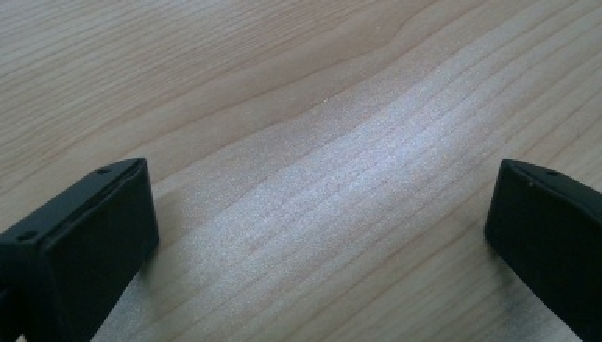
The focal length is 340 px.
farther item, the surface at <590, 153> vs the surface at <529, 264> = The surface at <590, 153>.
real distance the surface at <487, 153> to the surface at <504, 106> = 2.0cm.
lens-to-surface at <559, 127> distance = 11.3cm.
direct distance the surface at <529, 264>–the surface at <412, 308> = 3.1cm.
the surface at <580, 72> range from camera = 12.2cm.
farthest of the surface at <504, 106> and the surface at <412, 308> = The surface at <504, 106>.
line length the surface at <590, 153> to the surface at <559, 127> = 1.2cm.
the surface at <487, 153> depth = 10.9cm.
